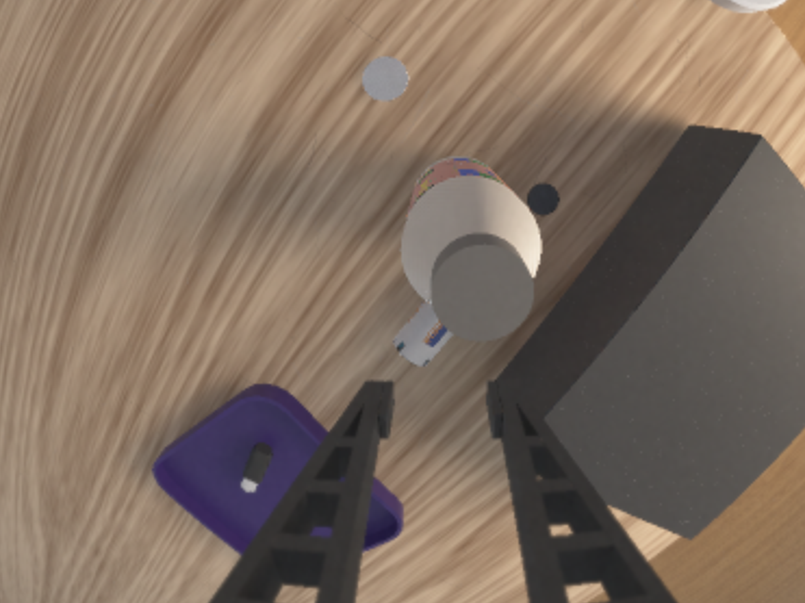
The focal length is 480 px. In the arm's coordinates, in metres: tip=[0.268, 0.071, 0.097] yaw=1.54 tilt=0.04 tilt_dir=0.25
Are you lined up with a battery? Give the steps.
Battery: at (422, 337)
Spot straight below the gripper: (438, 305)
Offset right in the picture: about -0.008 m
Offset up in the picture: about -0.056 m
Picture right, in the arm's axes = (cos(yaw), sin(yaw)) = (cos(1.54), sin(1.54)) = (0.031, 1.000)
Picture up, in the arm's axes = (-sin(yaw), cos(yaw)) = (-1.000, 0.031)
Move = offset right * picture right + offset up * picture up = -0.008 * (0.031, 1.000) + (-0.056) * (-1.000, 0.031) = (0.056, -0.010) m
Target = tip + move = (0.268, 0.071) + (0.056, -0.010) = (0.324, 0.061) m
Distance to move = sqrt(0.056^2 + (-0.010)^2) = 0.057 m
Lined up (within 0.02 m)? 0.057 >= 0.02, so no
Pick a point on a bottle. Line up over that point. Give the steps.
Bottle: at (474, 265)
Spot straight below the gripper: (438, 305)
Offset right in the picture: about 0.010 m
Offset up in the picture: about 0.026 m
Picture right, in the arm's axes = (cos(yaw), sin(yaw)) = (cos(1.54), sin(1.54)) = (0.031, 1.000)
Picture up, in the arm's axes = (-sin(yaw), cos(yaw)) = (-1.000, 0.031)
Move = offset right * picture right + offset up * picture up = 0.010 * (0.031, 1.000) + 0.026 * (-1.000, 0.031) = (-0.026, 0.011) m
Target = tip + move = (0.268, 0.071) + (-0.026, 0.011) = (0.242, 0.082) m
Distance to move = sqrt((-0.026)^2 + 0.011^2) = 0.028 m
Lined up before moving (within 0.02 m)? 0.028 >= 0.02, so no
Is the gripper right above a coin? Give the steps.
Coin: at (543, 198)
Spot straight below the gripper: (438, 305)
Offset right in the picture: about 0.061 m
Offset up in the picture: about 0.021 m
Picture right, in the arm's axes = (cos(yaw), sin(yaw)) = (cos(1.54), sin(1.54)) = (0.031, 1.000)
Picture up, in the arm's axes = (-sin(yaw), cos(yaw)) = (-1.000, 0.031)
Move = offset right * picture right + offset up * picture up = 0.061 * (0.031, 1.000) + 0.021 * (-1.000, 0.031) = (-0.019, 0.062) m
Target = tip + move = (0.268, 0.071) + (-0.019, 0.062) = (0.249, 0.133) m
Distance to move = sqrt((-0.019)^2 + 0.062^2) = 0.065 m
Lined up (within 0.02 m)? 0.065 >= 0.02, so no
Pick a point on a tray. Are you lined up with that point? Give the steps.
Tray: at (224, 458)
Spot straight below the gripper: (438, 305)
Offset right in the picture: about -0.169 m
Offset up in the picture: about -0.175 m
Picture right, in the arm's axes = (cos(yaw), sin(yaw)) = (cos(1.54), sin(1.54)) = (0.031, 1.000)
Picture up, in the arm's axes = (-sin(yaw), cos(yaw)) = (-1.000, 0.031)
Move = offset right * picture right + offset up * picture up = -0.169 * (0.031, 1.000) + (-0.175) * (-1.000, 0.031) = (0.170, -0.174) m
Target = tip + move = (0.268, 0.071) + (0.170, -0.174) = (0.438, -0.103) m
Distance to move = sqrt(0.170^2 + (-0.174)^2) = 0.243 m
Lined up (within 0.02 m)? 0.243 >= 0.02, so no
